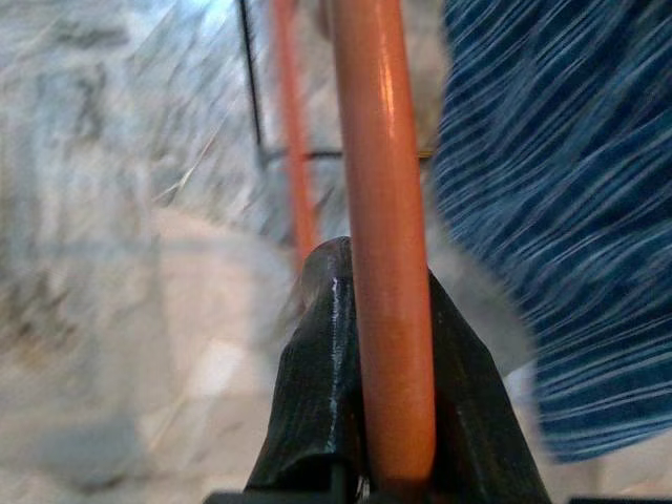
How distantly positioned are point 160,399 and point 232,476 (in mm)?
177

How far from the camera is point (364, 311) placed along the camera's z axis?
0.057 metres

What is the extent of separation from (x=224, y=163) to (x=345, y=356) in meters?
0.898

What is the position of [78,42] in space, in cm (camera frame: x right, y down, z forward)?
(-62.8, -50.0, 102.5)

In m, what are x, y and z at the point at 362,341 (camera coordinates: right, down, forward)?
(0.004, 0.013, 0.058)

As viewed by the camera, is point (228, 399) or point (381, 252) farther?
point (228, 399)

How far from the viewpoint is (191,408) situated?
28.32 inches

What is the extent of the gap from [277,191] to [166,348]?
1.209 feet

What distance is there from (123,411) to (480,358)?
2.613ft

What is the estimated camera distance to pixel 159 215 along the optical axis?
33.52 inches

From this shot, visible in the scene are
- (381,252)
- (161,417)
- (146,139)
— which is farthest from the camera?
(146,139)

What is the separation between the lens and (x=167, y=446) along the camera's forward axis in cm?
69.6

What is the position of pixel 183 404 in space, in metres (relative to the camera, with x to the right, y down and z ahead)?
(-0.261, 0.266, 0.721)

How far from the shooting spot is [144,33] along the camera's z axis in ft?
3.432

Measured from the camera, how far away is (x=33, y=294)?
782mm

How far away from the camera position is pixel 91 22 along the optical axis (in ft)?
3.457

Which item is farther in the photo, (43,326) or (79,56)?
(79,56)

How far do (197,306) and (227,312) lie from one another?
2.23 inches

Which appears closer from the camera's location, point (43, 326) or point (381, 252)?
point (381, 252)

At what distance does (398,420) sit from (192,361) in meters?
0.761

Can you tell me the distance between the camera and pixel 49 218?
2.759ft

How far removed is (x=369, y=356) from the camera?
0.187ft

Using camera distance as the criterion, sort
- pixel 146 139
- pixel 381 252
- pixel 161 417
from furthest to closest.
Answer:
1. pixel 146 139
2. pixel 161 417
3. pixel 381 252
